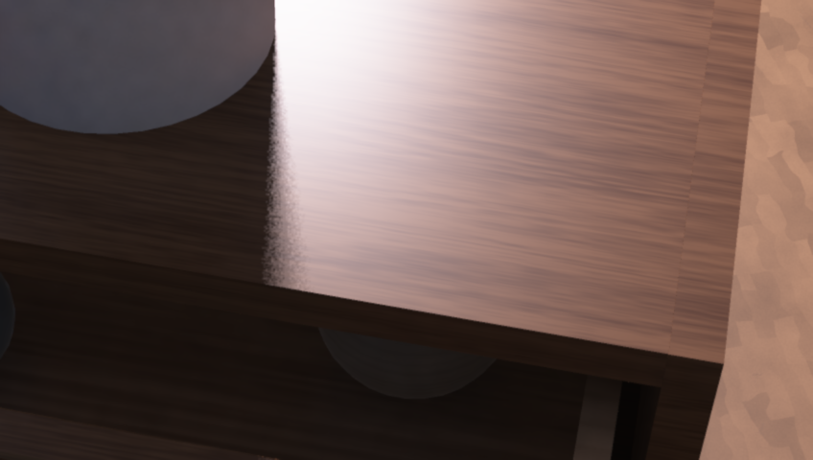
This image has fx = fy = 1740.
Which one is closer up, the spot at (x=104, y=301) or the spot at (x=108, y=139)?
The spot at (x=108, y=139).

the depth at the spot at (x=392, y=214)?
38 cm.

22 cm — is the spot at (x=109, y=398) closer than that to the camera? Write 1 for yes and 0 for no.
0

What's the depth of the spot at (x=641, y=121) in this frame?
40 cm.

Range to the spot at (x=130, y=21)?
37 cm.

